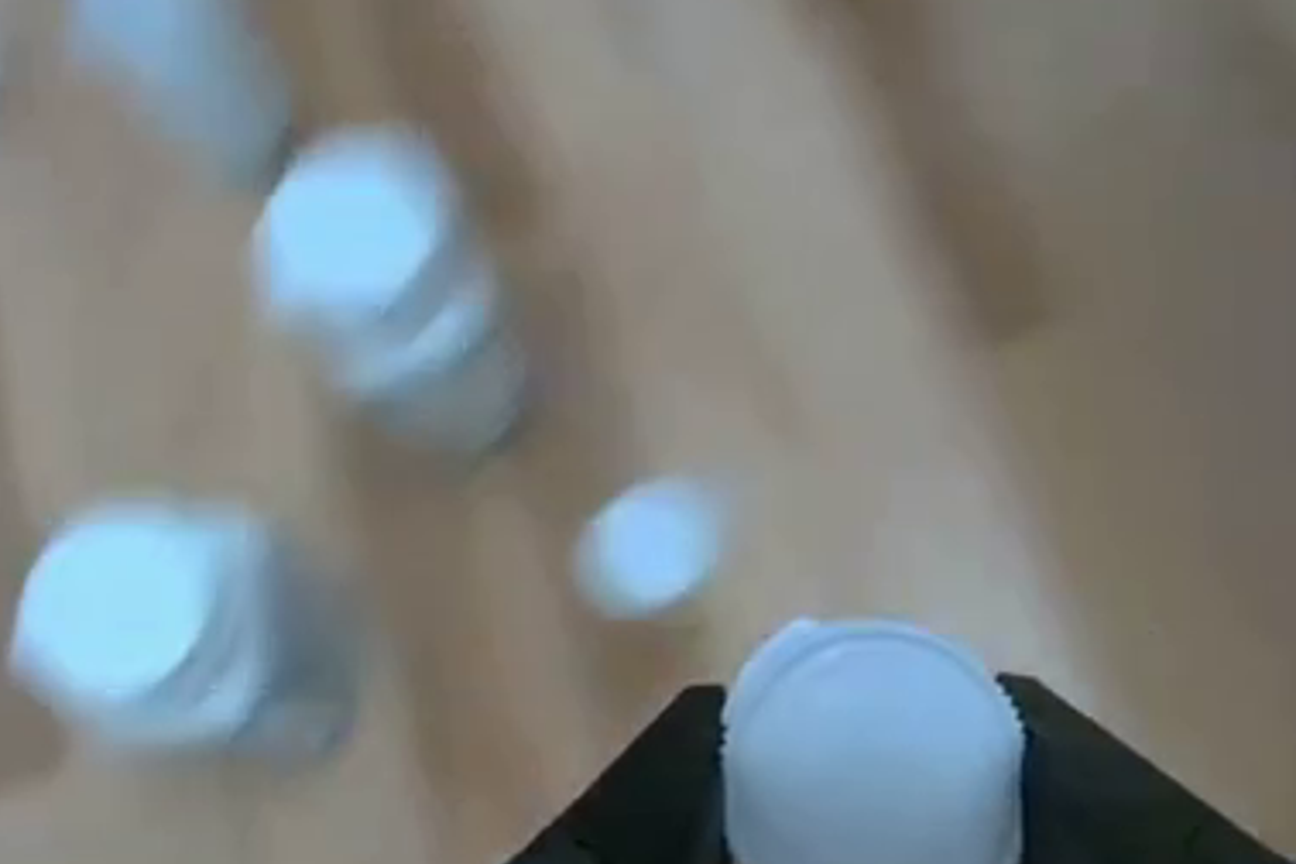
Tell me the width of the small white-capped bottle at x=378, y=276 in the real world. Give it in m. Around 0.047 m.
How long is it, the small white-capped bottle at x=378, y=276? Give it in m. Around 0.084 m.
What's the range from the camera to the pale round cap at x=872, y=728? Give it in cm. Around 9.5 cm.
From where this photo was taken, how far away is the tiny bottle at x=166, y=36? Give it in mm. Around 306 mm.
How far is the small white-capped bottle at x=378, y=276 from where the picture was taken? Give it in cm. Around 23.9 cm.
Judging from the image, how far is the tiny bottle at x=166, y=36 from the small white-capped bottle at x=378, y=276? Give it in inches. Around 5.3 in.
